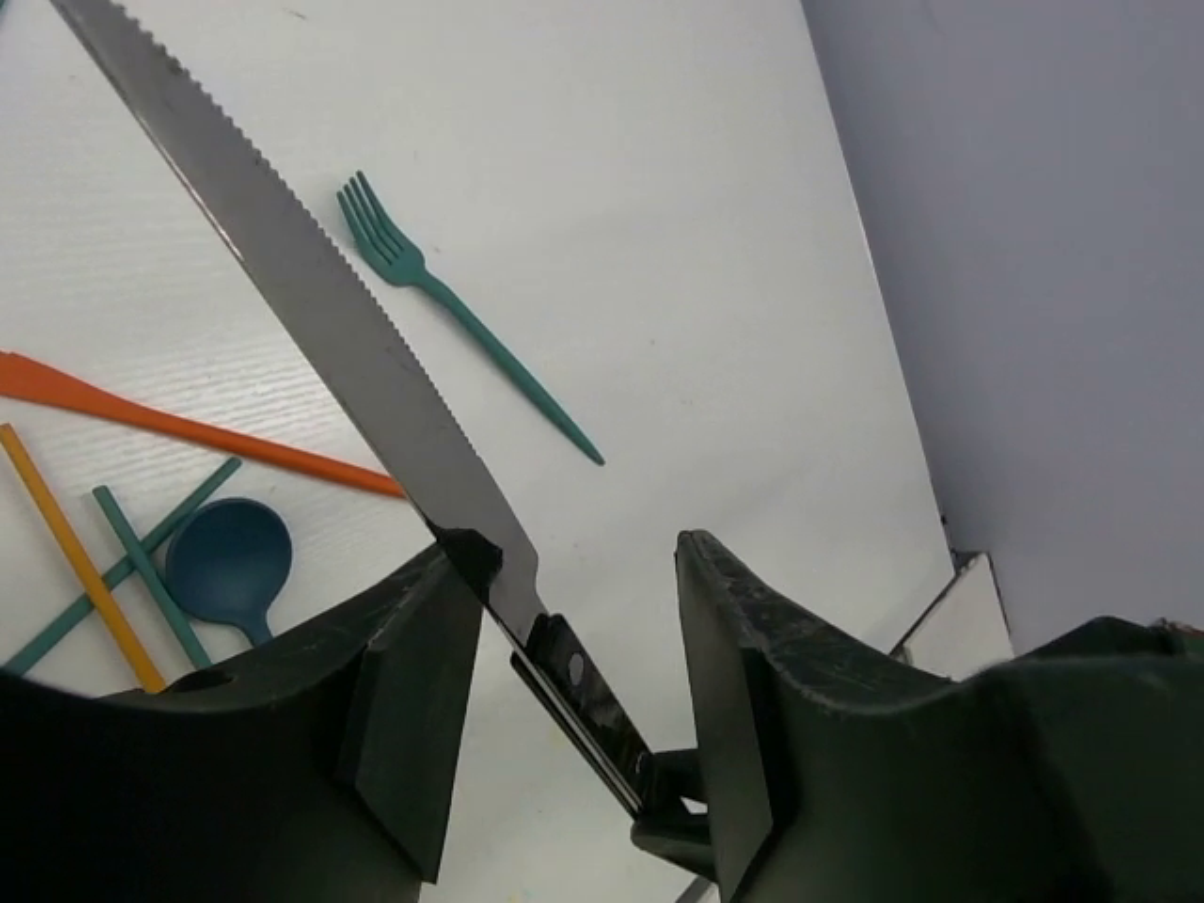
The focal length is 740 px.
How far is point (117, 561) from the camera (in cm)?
23.3
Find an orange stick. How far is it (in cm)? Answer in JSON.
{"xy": [72, 555], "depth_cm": 22.0}
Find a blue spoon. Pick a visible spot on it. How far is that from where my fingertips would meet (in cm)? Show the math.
Where the fingertips would meet: pixel (578, 542), depth ≈ 14.9 cm
Blue spoon: pixel (232, 550), depth ≈ 24.8 cm
Forward = object depth - fingertip depth = 24.8 - 14.9 = 9.9 cm
Right of the fingertips ≈ -12.1 cm
Down from the fingertips ≈ 1.4 cm
Total distance = sqrt(forward^2 + right^2 + down^2) = sqrt(9.9^2 + (-12.1)^2 + 1.4^2) = 15.7 cm
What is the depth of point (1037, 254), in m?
0.601
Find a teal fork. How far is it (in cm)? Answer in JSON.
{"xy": [396, 258], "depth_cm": 31.3}
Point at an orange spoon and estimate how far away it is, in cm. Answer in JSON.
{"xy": [27, 380], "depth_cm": 22.3}
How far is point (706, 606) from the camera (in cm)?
10.9
